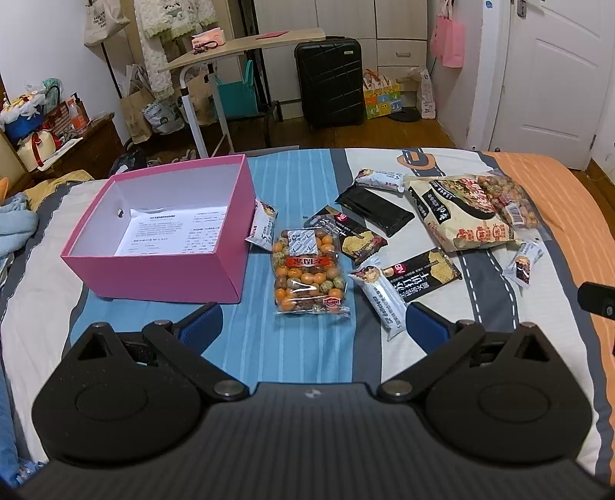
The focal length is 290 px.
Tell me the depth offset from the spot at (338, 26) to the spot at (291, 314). -0.998 m.
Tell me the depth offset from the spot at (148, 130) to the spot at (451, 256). -1.133 m.
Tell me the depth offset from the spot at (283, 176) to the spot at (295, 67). 0.964 m.
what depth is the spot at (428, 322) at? 0.119 m.
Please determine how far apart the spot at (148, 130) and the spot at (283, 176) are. 1.471 m.
